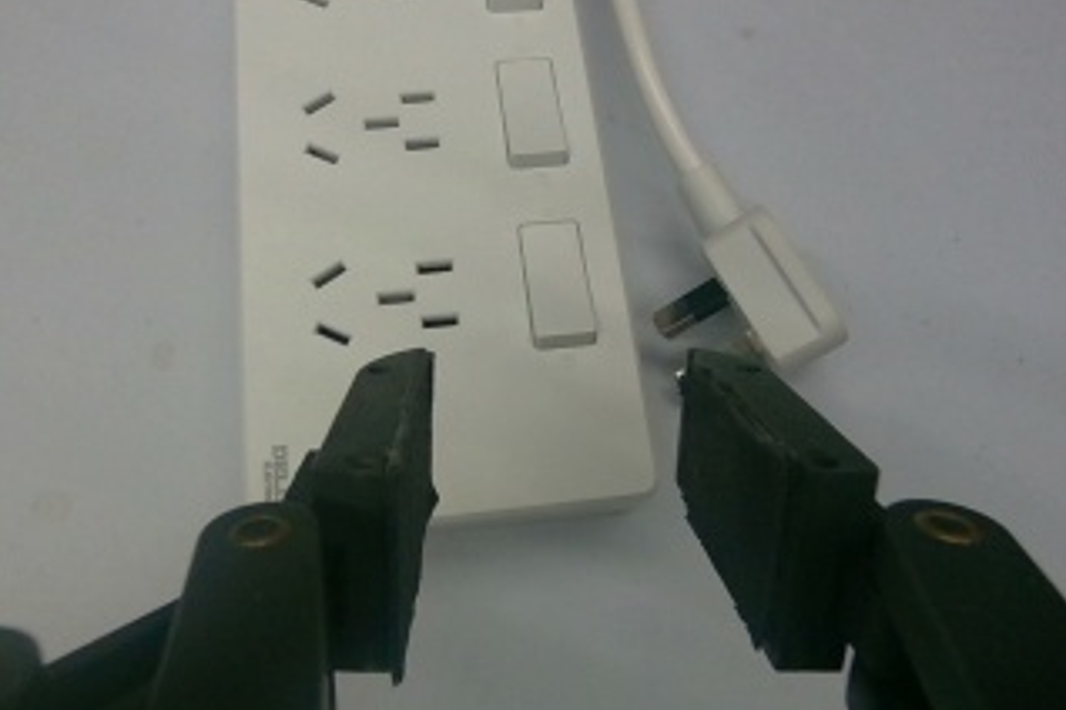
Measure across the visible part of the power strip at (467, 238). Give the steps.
Real span ≈ 8.4 cm
Edge pixels: (244, 244), (616, 235)
Span in the image = √((616 − 244)² + (244 − 235)²) = 372 px
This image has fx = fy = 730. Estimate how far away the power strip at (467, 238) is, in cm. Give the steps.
Distance = focal length × real span / span in the image = 730 × 8.4 / 372 = 16.5 cm
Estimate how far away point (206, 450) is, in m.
0.17
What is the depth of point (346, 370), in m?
0.16
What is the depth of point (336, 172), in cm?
16.8
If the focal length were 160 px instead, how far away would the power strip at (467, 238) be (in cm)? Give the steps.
Distance = focal length × real span / span in the image = 160 × 8.4 / 372 = 3.6 cm
